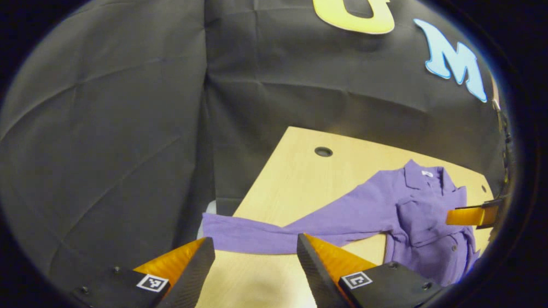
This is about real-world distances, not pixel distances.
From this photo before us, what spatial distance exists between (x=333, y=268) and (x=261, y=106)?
73.9 centimetres

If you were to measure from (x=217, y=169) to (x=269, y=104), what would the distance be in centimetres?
54.7

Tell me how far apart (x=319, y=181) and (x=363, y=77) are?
481 millimetres

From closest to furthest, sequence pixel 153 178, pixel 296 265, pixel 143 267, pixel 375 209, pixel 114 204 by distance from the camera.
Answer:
1. pixel 143 267
2. pixel 296 265
3. pixel 375 209
4. pixel 114 204
5. pixel 153 178

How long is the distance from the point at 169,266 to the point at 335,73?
729 millimetres

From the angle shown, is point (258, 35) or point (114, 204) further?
point (258, 35)

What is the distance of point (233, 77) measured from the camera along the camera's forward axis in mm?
707

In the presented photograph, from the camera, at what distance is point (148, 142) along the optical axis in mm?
525

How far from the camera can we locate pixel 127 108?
16.42 inches

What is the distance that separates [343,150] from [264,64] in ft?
1.625

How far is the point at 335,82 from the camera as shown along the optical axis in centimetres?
59.4

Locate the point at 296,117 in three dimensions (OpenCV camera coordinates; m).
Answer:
(0.098, -0.173, 0.718)

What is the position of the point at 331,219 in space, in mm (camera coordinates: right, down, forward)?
(116, 143, 308)

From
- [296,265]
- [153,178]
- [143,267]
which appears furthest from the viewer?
[153,178]

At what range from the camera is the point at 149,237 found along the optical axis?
0.499m

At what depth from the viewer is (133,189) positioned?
46.3 centimetres

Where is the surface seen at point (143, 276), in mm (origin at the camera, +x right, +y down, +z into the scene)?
(-70, 78, 52)

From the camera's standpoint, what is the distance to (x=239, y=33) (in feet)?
1.916

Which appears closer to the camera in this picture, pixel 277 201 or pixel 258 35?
pixel 277 201

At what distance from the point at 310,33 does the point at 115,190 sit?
967mm

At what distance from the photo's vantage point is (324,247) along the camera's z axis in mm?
115

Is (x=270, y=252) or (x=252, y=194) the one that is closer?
(x=270, y=252)

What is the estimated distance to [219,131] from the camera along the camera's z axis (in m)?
0.881
